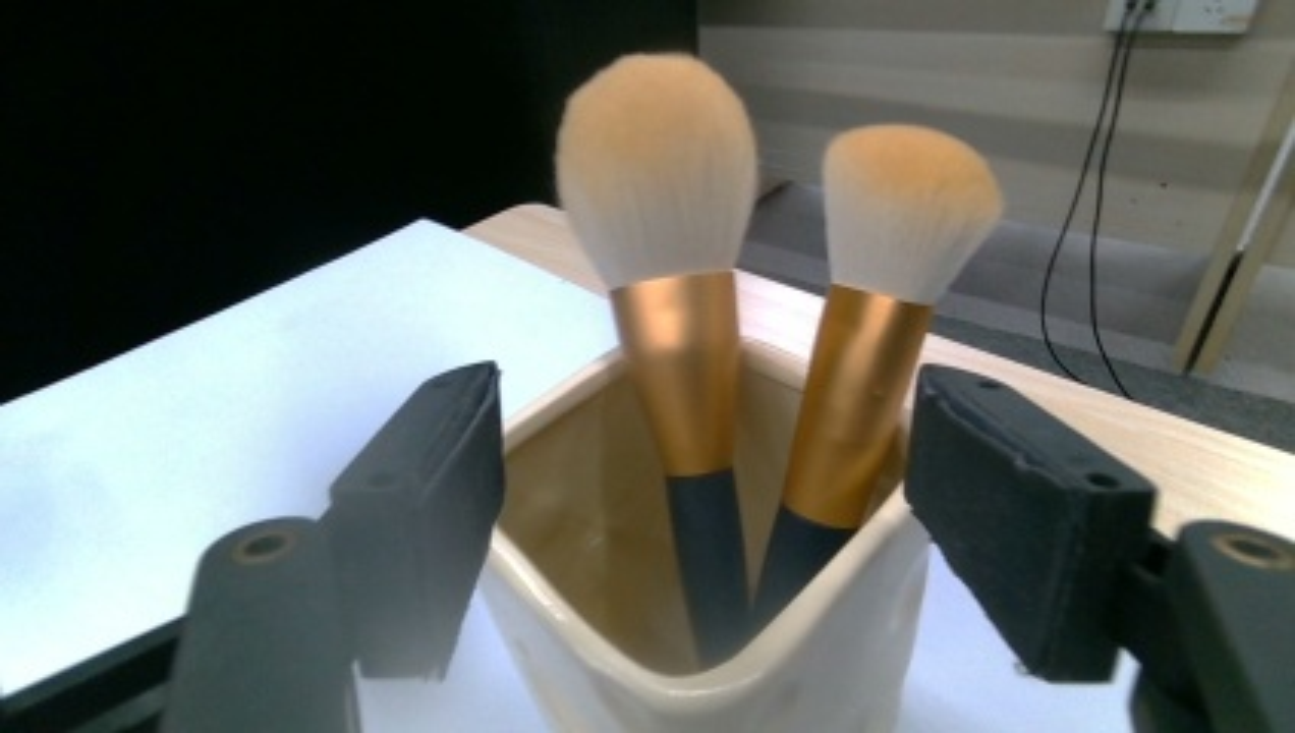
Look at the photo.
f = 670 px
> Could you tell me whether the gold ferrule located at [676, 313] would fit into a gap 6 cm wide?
yes
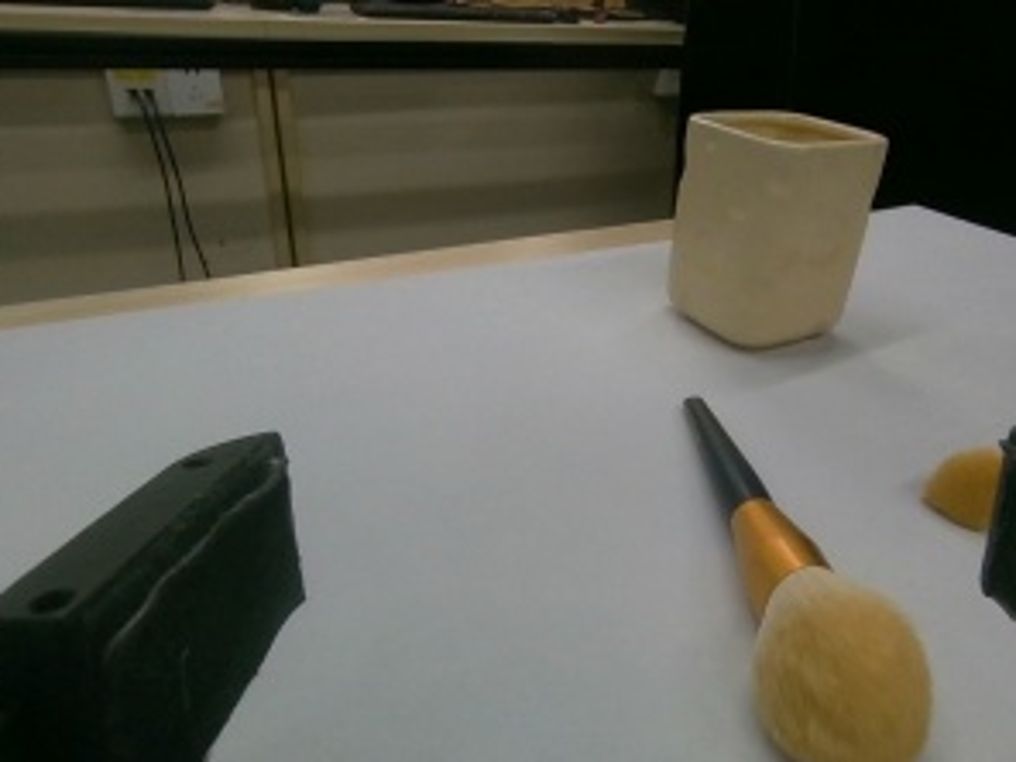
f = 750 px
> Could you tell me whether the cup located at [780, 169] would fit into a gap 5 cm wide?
no
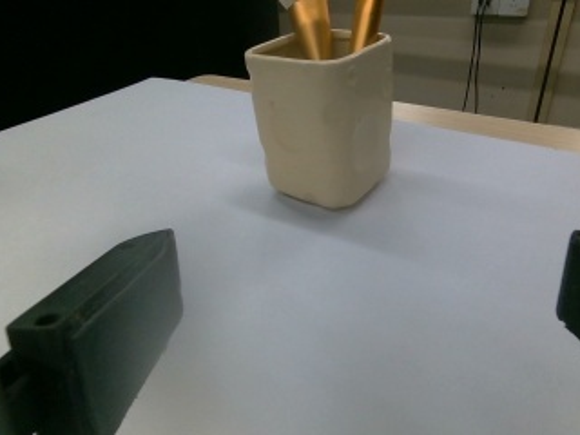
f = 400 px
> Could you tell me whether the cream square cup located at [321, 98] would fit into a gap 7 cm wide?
no
